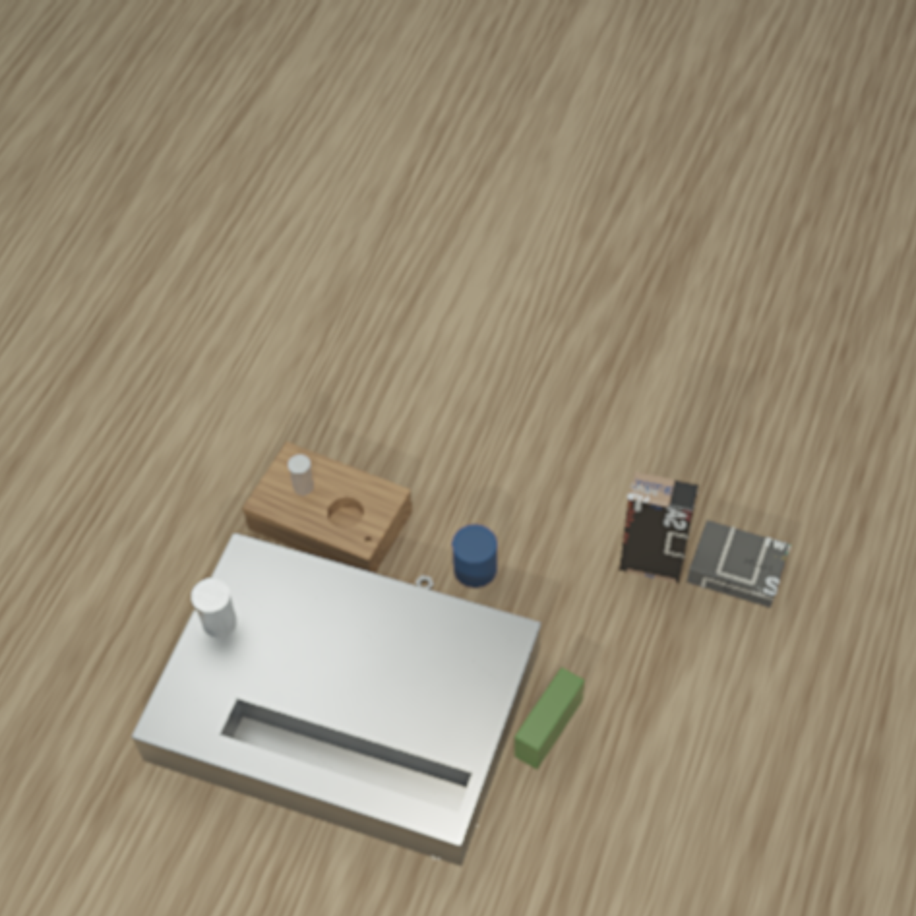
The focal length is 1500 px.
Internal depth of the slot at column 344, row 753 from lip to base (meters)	0.027 metres
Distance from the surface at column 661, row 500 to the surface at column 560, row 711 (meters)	0.140 metres
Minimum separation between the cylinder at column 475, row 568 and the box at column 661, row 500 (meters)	0.078 metres
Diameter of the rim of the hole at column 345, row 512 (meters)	0.024 metres
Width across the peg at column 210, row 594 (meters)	0.022 metres
